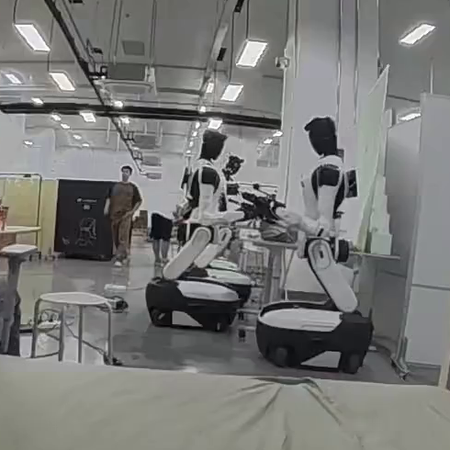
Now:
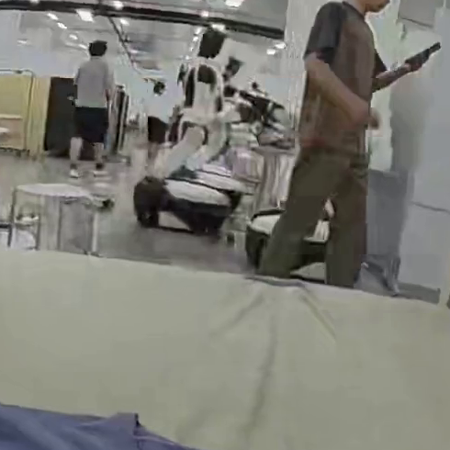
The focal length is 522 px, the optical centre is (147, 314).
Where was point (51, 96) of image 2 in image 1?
[60, 199]
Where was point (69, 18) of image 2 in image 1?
[72, 119]
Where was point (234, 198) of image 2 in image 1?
[243, 292]
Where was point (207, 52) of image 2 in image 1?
[208, 154]
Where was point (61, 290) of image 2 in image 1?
[96, 402]
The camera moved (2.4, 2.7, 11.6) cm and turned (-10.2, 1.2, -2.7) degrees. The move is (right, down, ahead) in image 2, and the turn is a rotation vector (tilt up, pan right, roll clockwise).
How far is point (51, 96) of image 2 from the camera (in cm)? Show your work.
Same point in image 1: (60, 199)
Lens distortion: too large to triangulate
Estimated depth ~ 677.4 cm
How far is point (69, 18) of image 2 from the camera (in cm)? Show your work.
Same point in image 1: (72, 119)
Lens distortion: too large to triangulate
Estimated depth ~ 676.3 cm
